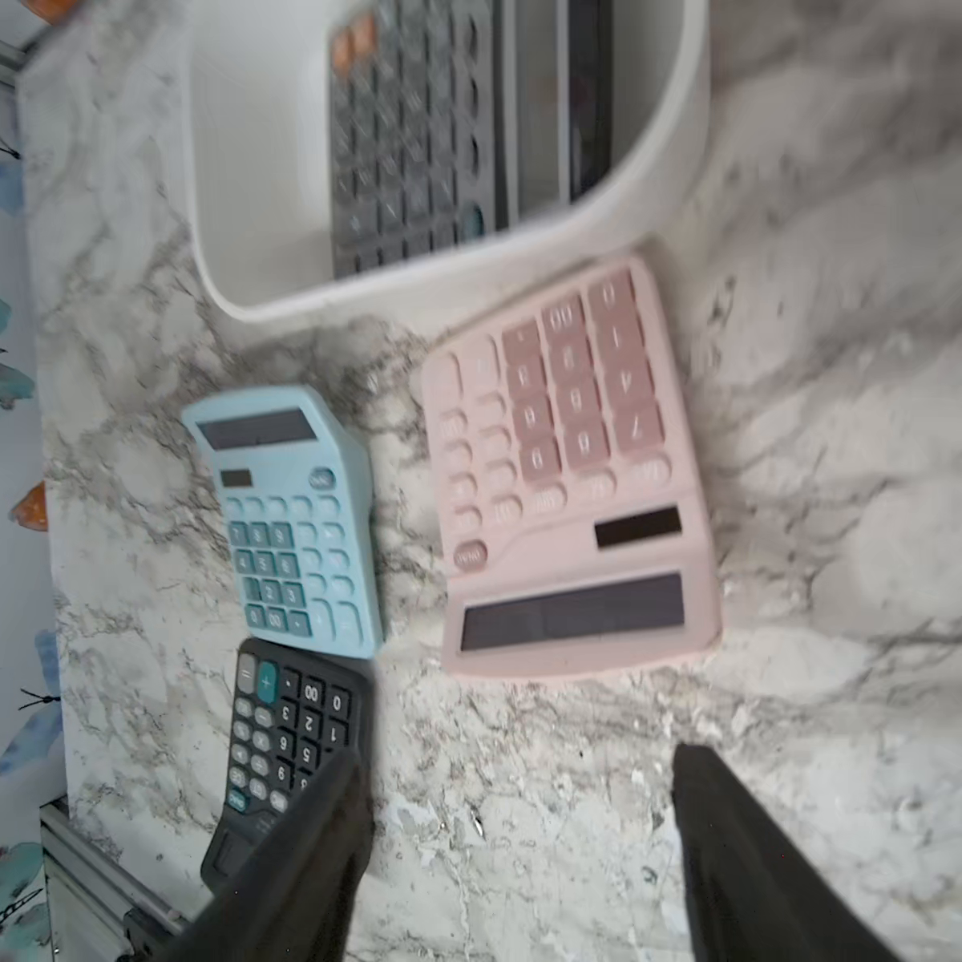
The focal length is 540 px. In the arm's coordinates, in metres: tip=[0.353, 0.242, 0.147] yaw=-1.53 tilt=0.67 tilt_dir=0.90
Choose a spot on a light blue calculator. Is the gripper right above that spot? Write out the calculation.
Light blue calculator: at (290, 466)
Spot straight below the gripper: (664, 627)
Error right in the image: about -0.207 m
Error up in the image: about 0.045 m
Image right, in the arm's axes = (cos(yaw), sin(yaw)) = (cos(-1.53), sin(-1.53)) = (0.041, -0.999)
Image up, in the arm's axes = (-sin(yaw), cos(yaw)) = (0.999, 0.041)
Move = error right * image right + error up * image up = -0.207 * (0.041, -0.999) + 0.045 * (0.999, 0.041) = (0.036, 0.209) m
New position = tip + move = (0.353, 0.242) + (0.036, 0.209) = (0.389, 0.451) m
Length of the move = sqrt(0.036^2 + 0.209^2) = 0.212 m
Lined up (within 0.02 m)? 0.212 >= 0.02, so no
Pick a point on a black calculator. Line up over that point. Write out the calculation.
Black calculator: at (301, 699)
Spot straight below the gripper: (664, 627)
Error right in the image: about -0.222 m
Error up in the image: about -0.086 m
Image right, in the arm's axes = (cos(yaw), sin(yaw)) = (cos(-1.53), sin(-1.53)) = (0.041, -0.999)
Image up, in the arm's axes = (-sin(yaw), cos(yaw)) = (0.999, 0.041)
Move = error right * image right + error up * image up = -0.222 * (0.041, -0.999) + (-0.086) * (0.999, 0.041) = (-0.095, 0.218) m
New position = tip + move = (0.353, 0.242) + (-0.095, 0.218) = (0.258, 0.460) m
Length of the move = sqrt((-0.095)^2 + 0.218^2) = 0.238 m
Lined up already (within 0.02 m)? 0.238 >= 0.02, so no
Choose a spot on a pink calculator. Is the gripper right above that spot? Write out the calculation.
Pink calculator: at (579, 559)
Spot straight below the gripper: (664, 627)
Error right in the image: about -0.036 m
Error up in the image: about 0.015 m
Image right, in the arm's axes = (cos(yaw), sin(yaw)) = (cos(-1.53), sin(-1.53)) = (0.041, -0.999)
Image up, in the arm's axes = (-sin(yaw), cos(yaw)) = (0.999, 0.041)
Move = error right * image right + error up * image up = -0.036 * (0.041, -0.999) + 0.015 * (0.999, 0.041) = (0.014, 0.037) m
New position = tip + move = (0.353, 0.242) + (0.014, 0.037) = (0.367, 0.279) m
Length of the move = sqrt(0.014^2 + 0.037^2) = 0.040 m
Lined up (within 0.02 m)? 0.040 >= 0.02, so no
